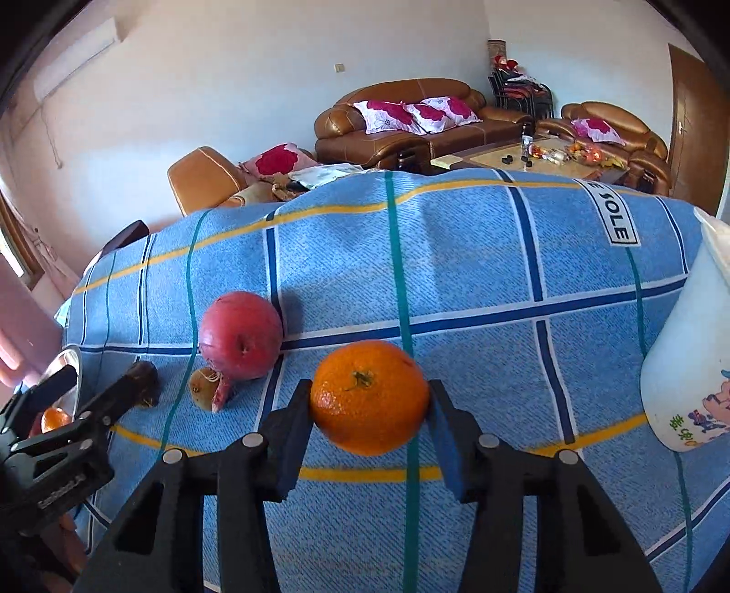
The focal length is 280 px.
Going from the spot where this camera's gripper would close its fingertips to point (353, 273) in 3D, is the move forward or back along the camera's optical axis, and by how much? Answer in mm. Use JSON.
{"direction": "forward", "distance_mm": 26}

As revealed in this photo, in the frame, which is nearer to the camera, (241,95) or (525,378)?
(525,378)

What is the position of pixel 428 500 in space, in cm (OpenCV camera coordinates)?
(2.5, 7.8, 9.7)

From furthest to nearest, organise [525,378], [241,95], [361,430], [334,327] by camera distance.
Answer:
[241,95]
[334,327]
[525,378]
[361,430]

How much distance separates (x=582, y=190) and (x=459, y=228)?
99 millimetres

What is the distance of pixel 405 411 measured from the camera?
0.306ft

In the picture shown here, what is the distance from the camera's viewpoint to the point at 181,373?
17.3cm

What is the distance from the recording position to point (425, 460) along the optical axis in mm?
110

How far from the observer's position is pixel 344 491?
0.106m

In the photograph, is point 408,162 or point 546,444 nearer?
point 546,444

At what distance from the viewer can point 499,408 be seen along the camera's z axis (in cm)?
11.9

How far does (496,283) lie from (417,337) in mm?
53

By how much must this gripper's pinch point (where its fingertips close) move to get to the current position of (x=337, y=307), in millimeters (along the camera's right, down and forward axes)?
(-19, -40, 32)

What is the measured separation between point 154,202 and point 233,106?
99.6cm

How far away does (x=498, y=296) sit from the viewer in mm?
141

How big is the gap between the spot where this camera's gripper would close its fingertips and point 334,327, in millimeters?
49

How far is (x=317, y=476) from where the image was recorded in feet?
0.372

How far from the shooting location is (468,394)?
0.418ft

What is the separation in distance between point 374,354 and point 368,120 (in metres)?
2.253

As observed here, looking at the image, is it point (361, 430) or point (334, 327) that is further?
point (334, 327)

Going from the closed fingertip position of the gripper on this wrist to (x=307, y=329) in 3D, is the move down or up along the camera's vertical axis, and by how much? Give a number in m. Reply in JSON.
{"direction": "up", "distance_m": 0.027}

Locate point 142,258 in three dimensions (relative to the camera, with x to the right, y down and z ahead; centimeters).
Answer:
(-21.9, -5.4, 20.3)

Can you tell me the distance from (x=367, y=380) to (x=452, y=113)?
2.707m

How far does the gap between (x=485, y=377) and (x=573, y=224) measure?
4.20 inches

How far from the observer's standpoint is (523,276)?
138 mm

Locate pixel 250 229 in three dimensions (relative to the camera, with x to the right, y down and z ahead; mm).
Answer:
(-79, -57, 170)

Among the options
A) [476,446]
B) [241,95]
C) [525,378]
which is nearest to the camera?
[476,446]
